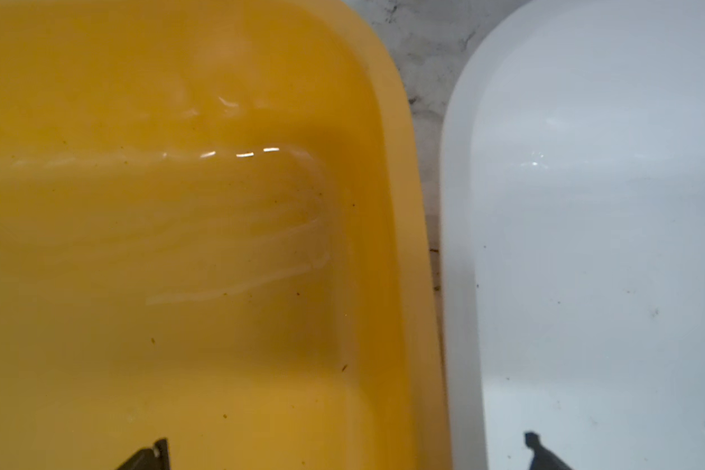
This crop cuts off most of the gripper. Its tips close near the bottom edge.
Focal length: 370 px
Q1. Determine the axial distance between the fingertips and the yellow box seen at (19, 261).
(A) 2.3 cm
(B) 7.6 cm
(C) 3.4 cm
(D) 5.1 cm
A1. (B) 7.6 cm

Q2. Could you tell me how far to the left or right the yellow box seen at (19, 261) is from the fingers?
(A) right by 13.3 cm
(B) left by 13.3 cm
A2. (B) left by 13.3 cm

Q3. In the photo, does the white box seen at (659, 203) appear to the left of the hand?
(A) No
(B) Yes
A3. (A) No

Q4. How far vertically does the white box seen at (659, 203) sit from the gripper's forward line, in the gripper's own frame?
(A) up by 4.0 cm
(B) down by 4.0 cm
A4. (A) up by 4.0 cm

